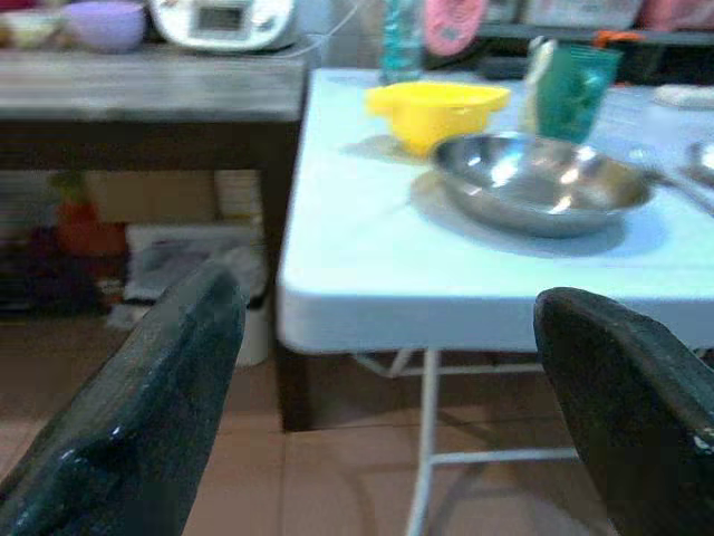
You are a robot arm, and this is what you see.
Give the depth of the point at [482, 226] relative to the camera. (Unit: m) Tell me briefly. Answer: Its depth is about 0.312 m.
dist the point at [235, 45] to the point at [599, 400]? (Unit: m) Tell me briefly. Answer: Around 0.958 m.
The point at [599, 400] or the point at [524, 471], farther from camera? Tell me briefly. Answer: I think the point at [524, 471].
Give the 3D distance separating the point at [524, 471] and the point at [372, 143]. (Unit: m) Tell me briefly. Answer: Around 0.785 m.
